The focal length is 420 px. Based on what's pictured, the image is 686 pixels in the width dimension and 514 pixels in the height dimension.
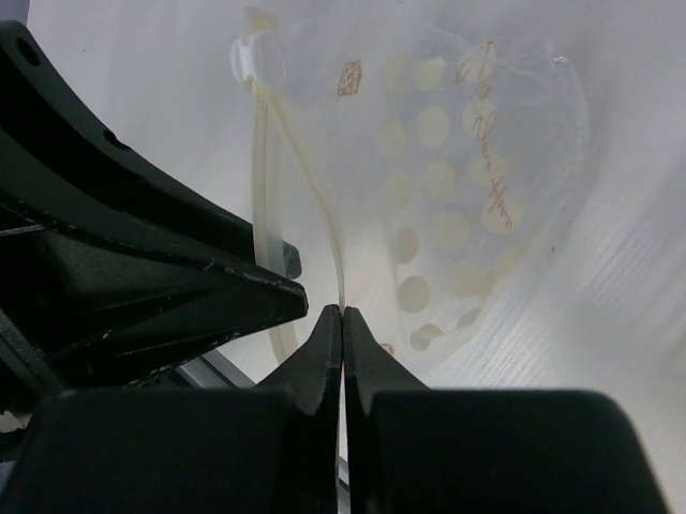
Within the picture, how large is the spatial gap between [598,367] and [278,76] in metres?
0.274

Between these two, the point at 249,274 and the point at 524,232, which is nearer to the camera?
the point at 249,274

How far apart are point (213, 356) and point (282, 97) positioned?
22.5cm

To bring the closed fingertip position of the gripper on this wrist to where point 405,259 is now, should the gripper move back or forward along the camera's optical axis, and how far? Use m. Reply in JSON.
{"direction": "forward", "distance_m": 0.123}

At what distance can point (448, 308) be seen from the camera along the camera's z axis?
264 millimetres

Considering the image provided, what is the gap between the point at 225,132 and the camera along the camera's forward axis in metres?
0.323

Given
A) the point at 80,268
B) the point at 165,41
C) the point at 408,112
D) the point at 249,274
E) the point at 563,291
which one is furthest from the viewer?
the point at 165,41

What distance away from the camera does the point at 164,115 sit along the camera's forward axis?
34.9 cm

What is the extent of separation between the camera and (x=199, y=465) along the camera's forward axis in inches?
1.21

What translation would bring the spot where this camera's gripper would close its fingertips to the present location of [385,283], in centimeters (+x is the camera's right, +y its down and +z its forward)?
(2.7, -0.5, 13.3)

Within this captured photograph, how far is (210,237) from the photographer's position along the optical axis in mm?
160

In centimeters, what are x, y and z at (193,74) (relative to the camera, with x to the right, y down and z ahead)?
(-12.1, -14.8, 32.9)

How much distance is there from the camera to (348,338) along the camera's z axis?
4.36 inches

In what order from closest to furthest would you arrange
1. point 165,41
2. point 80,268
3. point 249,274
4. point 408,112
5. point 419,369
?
1. point 80,268
2. point 249,274
3. point 408,112
4. point 419,369
5. point 165,41

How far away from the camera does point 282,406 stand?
0.122ft

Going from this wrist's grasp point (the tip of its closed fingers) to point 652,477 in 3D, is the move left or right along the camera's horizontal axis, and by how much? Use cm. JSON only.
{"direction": "right", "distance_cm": 2.4}

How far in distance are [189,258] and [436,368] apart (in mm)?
196

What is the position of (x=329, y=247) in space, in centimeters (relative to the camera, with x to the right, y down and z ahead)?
(-1.3, -1.0, 30.2)

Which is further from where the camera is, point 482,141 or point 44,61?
point 482,141

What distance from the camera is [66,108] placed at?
130 mm

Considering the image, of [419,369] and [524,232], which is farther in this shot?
[419,369]

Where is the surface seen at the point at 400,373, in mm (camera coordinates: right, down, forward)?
(11, 23, 88)

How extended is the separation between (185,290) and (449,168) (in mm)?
176

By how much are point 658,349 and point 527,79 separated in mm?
158

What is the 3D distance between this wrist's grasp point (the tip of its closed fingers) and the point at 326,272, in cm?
15.7

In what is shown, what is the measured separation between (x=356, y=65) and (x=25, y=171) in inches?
8.37

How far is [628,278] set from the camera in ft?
0.714
